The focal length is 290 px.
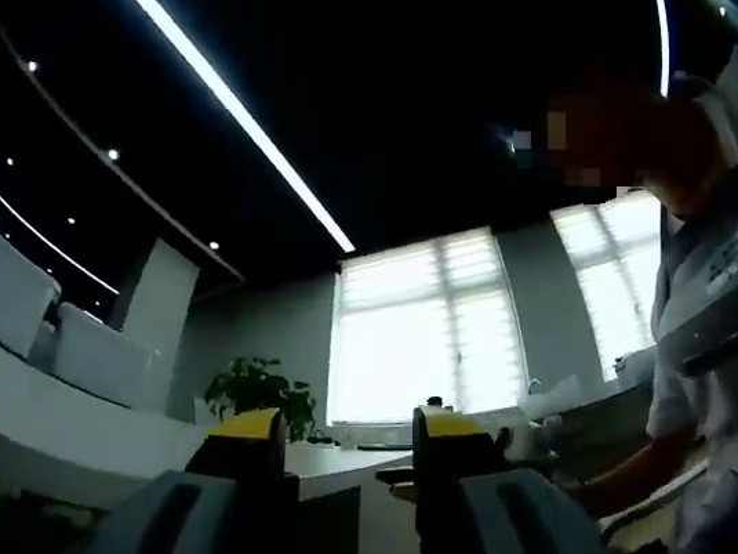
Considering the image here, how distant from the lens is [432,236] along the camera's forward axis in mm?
3004

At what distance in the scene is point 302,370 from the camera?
9.005 ft

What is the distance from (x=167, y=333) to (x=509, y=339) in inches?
134.29

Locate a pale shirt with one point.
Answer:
[724, 420]

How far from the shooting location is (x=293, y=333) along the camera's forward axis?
3.033 meters

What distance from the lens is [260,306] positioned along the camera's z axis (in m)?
3.436

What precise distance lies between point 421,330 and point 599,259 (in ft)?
6.160

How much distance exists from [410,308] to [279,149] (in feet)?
5.893

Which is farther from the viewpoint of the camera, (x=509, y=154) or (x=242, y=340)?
(x=242, y=340)

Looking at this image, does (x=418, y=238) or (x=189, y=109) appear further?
(x=418, y=238)

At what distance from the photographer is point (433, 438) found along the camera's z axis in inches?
3.15

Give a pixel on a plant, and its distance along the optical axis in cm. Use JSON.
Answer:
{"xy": [261, 388], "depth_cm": 94.6}

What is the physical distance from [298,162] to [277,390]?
6.822ft

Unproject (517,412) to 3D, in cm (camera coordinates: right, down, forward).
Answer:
(115.2, 103.3, 184.7)

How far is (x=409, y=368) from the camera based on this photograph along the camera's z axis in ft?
7.933

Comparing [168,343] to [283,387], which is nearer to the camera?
[283,387]

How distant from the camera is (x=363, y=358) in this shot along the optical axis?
2630mm

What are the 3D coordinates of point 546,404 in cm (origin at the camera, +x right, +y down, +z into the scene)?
(108.8, 76.9, 140.3)

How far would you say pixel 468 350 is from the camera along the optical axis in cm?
229.7
